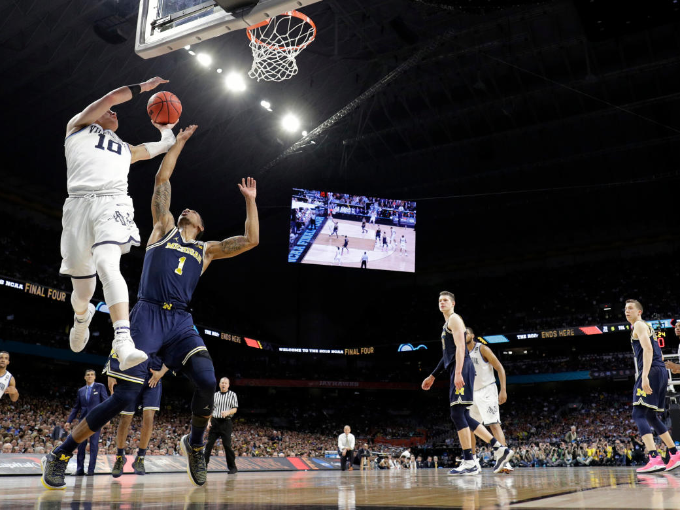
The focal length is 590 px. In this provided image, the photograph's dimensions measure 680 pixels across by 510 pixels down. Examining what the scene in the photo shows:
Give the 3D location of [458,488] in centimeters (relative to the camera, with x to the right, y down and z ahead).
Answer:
(76, 149, 380)

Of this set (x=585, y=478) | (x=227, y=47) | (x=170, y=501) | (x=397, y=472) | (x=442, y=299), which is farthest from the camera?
(x=227, y=47)

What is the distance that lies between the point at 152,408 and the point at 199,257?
3418 mm

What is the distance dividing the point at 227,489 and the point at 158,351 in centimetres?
106

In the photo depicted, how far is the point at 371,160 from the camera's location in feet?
93.0

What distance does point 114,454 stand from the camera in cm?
1571

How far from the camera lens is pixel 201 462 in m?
4.33

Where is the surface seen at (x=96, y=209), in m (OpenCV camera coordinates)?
(-1.61, -0.30, 3.89)

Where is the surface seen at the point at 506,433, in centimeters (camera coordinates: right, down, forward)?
(827, 886, 2962)

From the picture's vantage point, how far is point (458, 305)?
32566mm

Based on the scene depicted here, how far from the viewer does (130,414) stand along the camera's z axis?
693cm

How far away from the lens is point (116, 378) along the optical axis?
382cm

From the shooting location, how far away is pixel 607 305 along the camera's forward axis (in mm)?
29728

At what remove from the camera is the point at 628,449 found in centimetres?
1785

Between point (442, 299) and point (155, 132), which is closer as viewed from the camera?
point (442, 299)

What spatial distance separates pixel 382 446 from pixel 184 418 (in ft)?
33.2

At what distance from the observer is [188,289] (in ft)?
14.4

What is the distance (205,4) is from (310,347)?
2827cm

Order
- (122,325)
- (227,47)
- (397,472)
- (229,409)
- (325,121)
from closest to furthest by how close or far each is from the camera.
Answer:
(122,325) → (229,409) → (397,472) → (227,47) → (325,121)

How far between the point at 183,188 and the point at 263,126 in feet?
16.1

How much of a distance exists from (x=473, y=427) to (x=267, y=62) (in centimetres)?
830

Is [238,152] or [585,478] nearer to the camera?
[585,478]

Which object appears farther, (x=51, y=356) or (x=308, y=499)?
(x=51, y=356)
